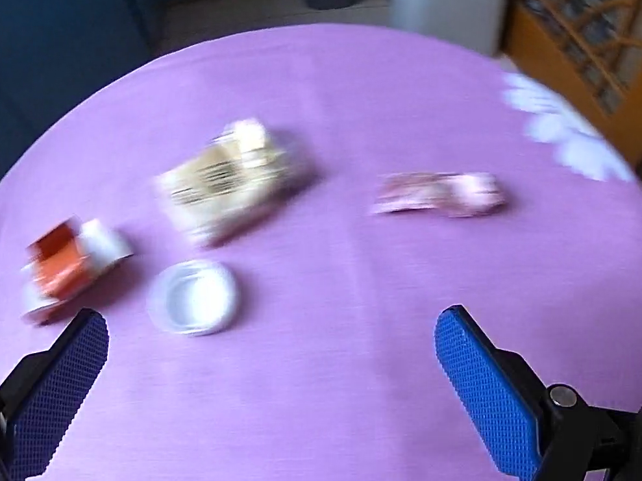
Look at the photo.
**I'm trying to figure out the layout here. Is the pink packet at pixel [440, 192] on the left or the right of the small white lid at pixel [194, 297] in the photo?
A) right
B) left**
A

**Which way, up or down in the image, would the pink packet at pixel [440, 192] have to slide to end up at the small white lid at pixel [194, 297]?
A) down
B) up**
A

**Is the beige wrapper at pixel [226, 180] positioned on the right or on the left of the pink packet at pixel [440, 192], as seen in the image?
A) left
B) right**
A

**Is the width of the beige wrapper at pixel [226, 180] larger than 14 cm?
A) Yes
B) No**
B

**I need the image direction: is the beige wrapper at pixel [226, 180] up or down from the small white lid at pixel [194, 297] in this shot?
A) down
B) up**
B

